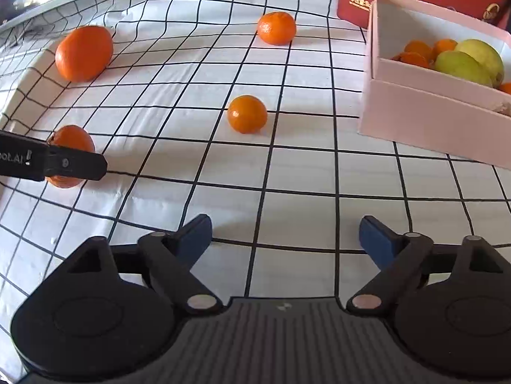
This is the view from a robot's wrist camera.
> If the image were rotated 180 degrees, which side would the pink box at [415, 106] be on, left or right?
left
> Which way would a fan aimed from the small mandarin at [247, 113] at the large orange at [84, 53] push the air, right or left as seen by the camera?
left
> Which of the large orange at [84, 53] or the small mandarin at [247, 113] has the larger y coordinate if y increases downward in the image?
the small mandarin
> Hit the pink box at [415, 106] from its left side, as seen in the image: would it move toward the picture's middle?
no
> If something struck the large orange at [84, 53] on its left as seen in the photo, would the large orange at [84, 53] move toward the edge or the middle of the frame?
the middle
